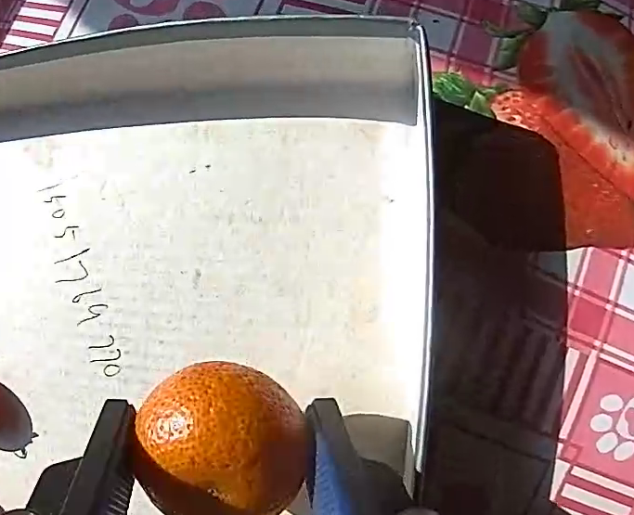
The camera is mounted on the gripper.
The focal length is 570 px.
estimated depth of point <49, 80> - 15.0 centimetres
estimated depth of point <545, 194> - 15.0 centimetres
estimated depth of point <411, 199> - 15.1 centimetres
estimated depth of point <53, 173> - 16.4 centimetres
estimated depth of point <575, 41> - 15.4 centimetres
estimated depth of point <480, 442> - 14.3 centimetres
